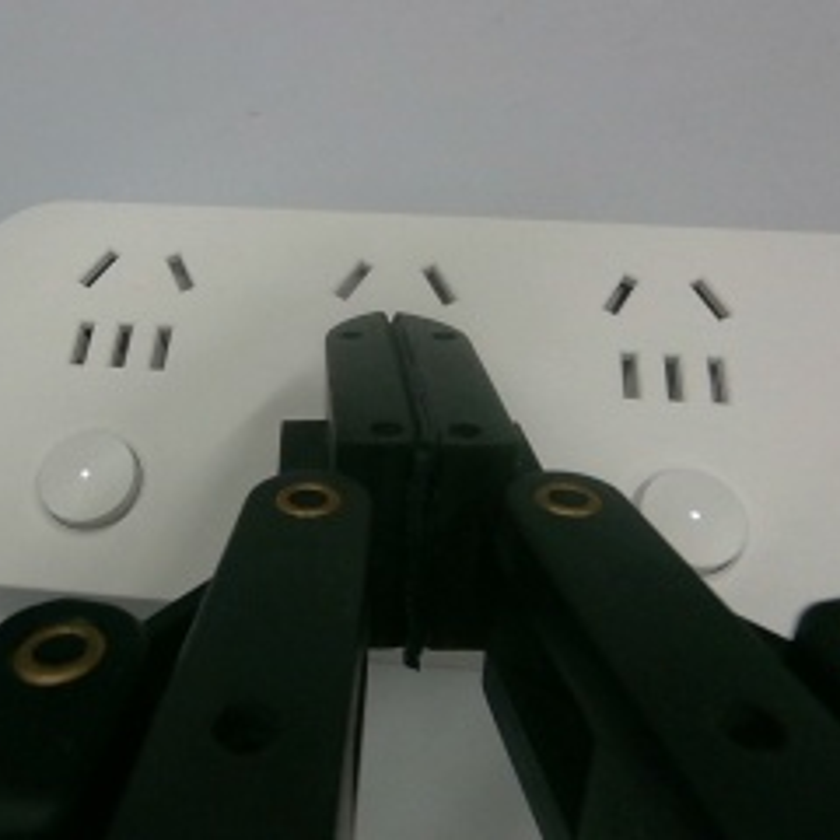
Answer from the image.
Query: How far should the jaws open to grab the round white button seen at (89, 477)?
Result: 14 millimeters.
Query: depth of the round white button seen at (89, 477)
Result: 108 millimeters.
